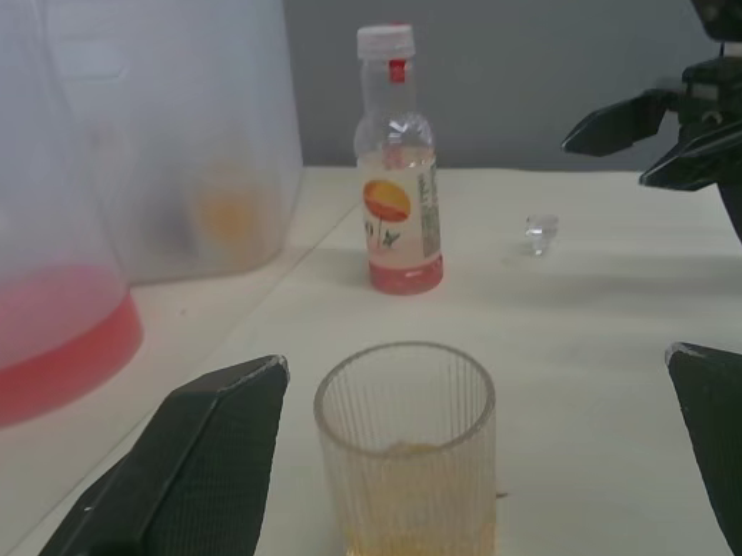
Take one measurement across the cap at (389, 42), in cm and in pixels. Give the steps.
Actual span ≈ 4.0 cm
Endpoints: (358, 42), (413, 42)
Span in the image = 413 - 358 = 55 px
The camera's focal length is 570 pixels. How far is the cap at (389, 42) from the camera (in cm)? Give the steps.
Distance = focal length × actual span / span in the image = 570 × 4.0 / 55 = 41.5 cm
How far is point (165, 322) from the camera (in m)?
0.455
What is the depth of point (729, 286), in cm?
43.4
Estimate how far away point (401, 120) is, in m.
0.404
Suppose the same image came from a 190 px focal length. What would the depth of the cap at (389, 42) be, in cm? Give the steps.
Distance = focal length × actual span / span in the image = 190 × 4.0 / 55 = 13.8 cm
